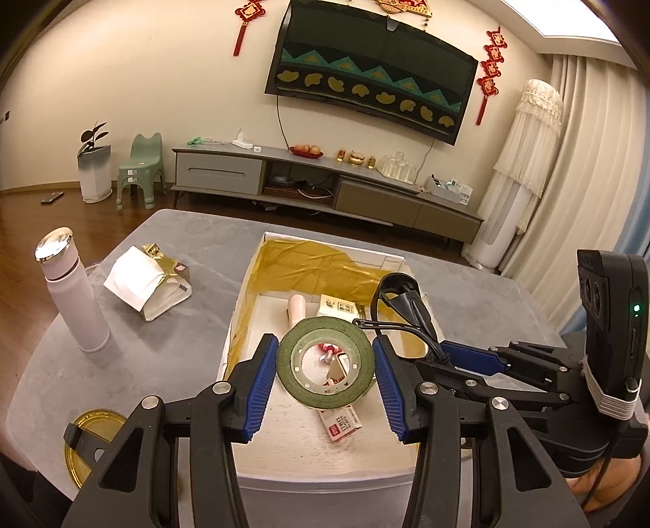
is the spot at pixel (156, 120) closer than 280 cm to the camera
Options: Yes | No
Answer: Yes
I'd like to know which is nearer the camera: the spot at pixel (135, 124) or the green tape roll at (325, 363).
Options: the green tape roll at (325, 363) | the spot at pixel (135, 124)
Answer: the green tape roll at (325, 363)
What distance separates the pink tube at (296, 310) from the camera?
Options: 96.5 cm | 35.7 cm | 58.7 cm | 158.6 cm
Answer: 35.7 cm
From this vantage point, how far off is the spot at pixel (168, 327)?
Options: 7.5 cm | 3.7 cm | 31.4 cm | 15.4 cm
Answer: 31.4 cm
